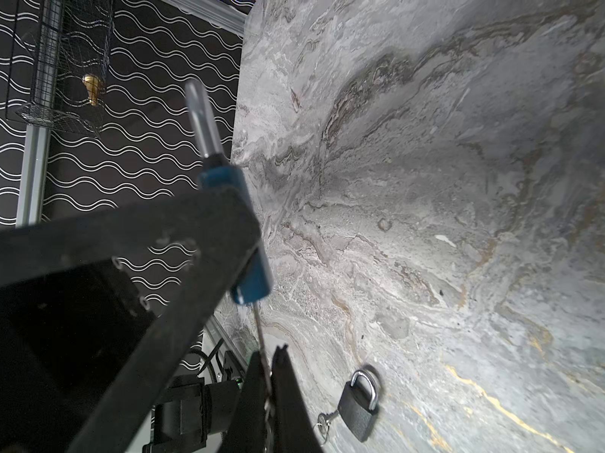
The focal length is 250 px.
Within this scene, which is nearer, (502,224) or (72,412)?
(72,412)

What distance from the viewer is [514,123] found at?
0.17 m

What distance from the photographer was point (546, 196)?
0.507 ft

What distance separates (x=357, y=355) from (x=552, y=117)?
20.9 centimetres

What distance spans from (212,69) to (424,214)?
66.9 centimetres

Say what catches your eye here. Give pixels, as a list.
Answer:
- key (259, 327)

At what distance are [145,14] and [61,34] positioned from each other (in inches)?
7.31

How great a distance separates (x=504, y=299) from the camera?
166 millimetres

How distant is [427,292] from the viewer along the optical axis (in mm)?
201

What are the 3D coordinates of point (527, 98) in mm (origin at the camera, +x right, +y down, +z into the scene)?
(128, -70, 164)

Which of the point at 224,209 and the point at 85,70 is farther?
the point at 85,70

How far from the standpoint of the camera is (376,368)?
23.1 centimetres

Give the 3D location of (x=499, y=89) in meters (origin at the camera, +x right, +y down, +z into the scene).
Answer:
(0.122, -0.081, 0.175)

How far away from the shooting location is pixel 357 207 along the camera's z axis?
0.860 feet

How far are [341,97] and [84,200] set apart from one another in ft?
1.85

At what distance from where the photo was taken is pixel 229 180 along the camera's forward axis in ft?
0.20

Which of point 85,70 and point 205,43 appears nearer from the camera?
point 85,70

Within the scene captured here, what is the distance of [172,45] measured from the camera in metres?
0.58
